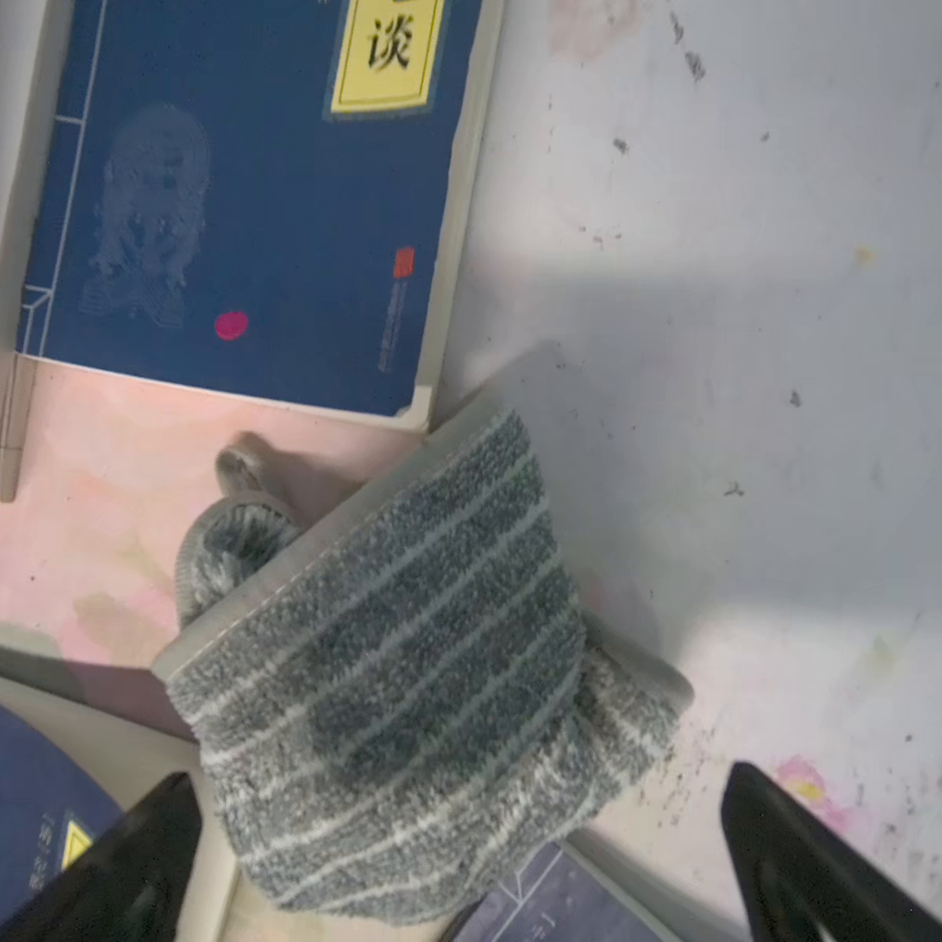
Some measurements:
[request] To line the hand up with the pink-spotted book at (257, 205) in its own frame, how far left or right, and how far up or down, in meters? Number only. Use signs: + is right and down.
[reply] [-0.055, -0.086]
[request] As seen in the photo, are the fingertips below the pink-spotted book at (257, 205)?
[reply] yes
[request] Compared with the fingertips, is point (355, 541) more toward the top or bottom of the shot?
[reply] top
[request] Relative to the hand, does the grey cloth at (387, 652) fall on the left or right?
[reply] left
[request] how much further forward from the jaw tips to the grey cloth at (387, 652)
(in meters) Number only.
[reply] 0.028
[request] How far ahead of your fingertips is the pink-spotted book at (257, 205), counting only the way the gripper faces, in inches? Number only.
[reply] 4.4
